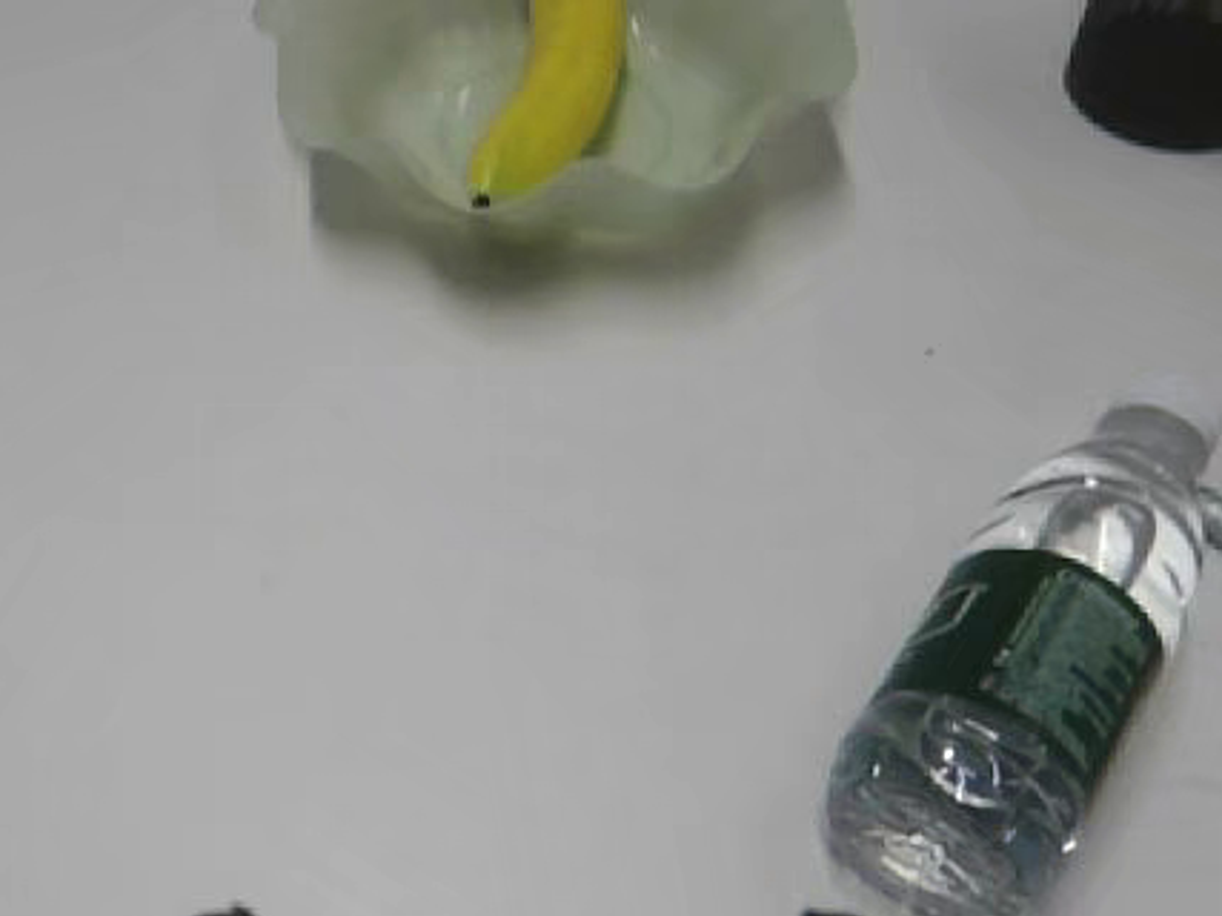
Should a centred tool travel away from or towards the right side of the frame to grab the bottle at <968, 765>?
towards

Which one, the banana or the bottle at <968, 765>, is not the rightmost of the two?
the banana

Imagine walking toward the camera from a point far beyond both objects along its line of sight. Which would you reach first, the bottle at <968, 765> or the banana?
the banana

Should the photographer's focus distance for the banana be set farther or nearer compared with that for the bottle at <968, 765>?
farther

